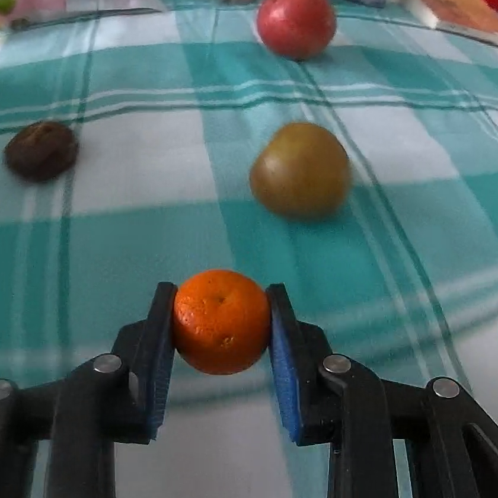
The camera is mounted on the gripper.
Edge to edge, the green-brown fruit at (300, 171) spans 4.5 centimetres.
Between the mandarin at (220, 322) and the dark fruit at (41, 159), the one that comes first in depth is the mandarin.
The green-brown fruit at (300, 171) is at a depth of 15.5 centimetres.
The mandarin at (220, 322) and the green-brown fruit at (300, 171) are 8.1 centimetres apart.
